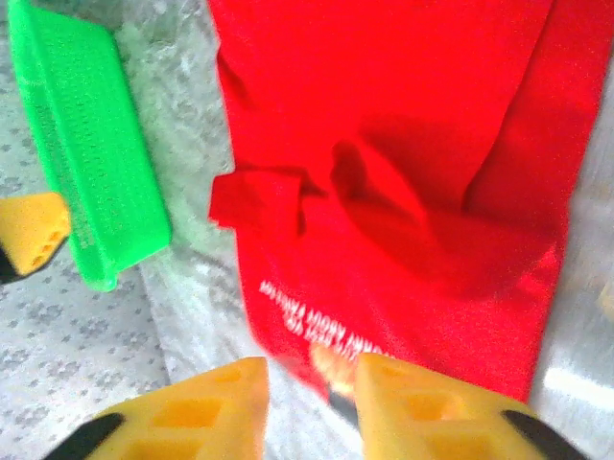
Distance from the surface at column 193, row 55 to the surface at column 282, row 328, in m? 0.26 meters.
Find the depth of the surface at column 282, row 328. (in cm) 31 centimeters.
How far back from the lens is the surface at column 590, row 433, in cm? 17 centimeters.
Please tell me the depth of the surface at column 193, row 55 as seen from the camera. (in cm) 35 centimeters.
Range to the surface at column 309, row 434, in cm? 37 centimeters.
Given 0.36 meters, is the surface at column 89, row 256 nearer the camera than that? No.
